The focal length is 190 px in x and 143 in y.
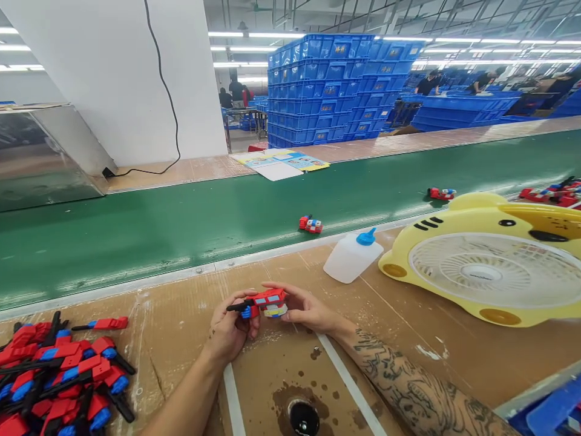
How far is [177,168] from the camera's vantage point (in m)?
0.959

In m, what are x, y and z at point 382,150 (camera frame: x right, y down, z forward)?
(0.591, -0.592, 1.394)

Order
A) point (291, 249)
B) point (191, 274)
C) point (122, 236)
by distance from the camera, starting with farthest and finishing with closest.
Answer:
point (122, 236)
point (291, 249)
point (191, 274)

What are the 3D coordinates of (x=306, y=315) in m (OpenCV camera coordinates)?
(0.022, 0.205, 0.313)

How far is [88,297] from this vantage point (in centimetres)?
34.9

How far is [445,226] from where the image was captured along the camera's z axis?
36.6 centimetres

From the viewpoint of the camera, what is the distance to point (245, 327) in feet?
1.099

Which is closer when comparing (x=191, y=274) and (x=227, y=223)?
(x=191, y=274)

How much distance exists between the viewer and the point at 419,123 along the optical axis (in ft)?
7.703

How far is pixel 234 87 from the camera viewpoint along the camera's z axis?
4.872m

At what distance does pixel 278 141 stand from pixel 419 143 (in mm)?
1021

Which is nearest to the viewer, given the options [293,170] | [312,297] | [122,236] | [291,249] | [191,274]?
[312,297]

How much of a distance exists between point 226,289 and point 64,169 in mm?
841

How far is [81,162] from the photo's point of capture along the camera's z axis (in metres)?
0.589

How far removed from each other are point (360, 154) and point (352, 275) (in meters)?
1.167

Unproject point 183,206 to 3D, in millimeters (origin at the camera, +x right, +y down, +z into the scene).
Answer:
(-476, -66, 766)

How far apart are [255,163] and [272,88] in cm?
94.9

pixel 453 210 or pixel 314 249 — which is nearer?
pixel 453 210

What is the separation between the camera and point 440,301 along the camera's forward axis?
0.464m

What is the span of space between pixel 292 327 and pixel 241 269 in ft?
0.612

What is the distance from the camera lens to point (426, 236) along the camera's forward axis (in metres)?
0.391

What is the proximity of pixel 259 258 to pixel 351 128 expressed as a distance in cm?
156.6
